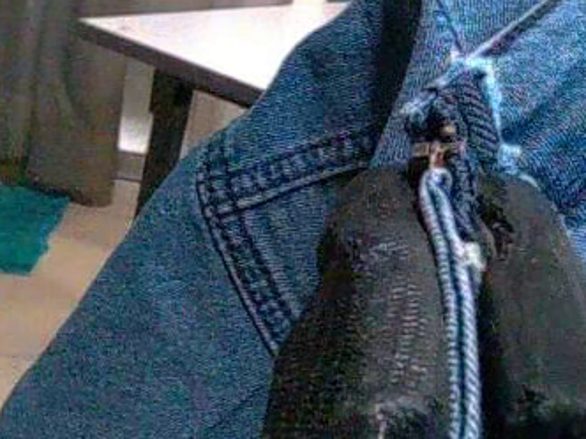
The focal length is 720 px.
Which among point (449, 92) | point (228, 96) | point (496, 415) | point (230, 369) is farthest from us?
point (228, 96)

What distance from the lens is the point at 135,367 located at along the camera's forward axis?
0.421ft

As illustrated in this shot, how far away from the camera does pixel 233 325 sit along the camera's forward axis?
122mm

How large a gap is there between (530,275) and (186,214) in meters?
0.076

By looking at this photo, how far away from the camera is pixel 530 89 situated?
0.340 feet

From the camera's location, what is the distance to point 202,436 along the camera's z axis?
0.396ft

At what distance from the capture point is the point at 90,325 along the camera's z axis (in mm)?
135

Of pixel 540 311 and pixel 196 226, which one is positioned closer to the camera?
pixel 540 311

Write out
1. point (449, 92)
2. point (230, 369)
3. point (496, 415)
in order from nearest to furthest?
point (496, 415) < point (449, 92) < point (230, 369)

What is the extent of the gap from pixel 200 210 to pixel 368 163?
3.1 centimetres

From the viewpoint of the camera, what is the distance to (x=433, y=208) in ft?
0.245

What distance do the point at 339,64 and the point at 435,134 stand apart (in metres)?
0.046

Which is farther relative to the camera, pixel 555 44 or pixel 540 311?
pixel 555 44

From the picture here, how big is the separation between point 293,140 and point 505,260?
0.065 meters

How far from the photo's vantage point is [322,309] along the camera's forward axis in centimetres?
6.7

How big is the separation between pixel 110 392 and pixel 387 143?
0.066 meters

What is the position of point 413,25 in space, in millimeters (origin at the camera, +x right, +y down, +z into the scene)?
(21, -33, 119)

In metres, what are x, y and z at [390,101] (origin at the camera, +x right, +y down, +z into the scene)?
(0.017, -0.021, 0.125)

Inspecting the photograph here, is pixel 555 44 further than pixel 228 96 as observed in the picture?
No

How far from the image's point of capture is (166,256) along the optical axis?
13.0 cm

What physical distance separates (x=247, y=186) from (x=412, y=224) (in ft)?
0.193

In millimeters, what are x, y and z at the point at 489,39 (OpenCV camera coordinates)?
(31, -28, 108)

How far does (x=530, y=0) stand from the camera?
11.6cm
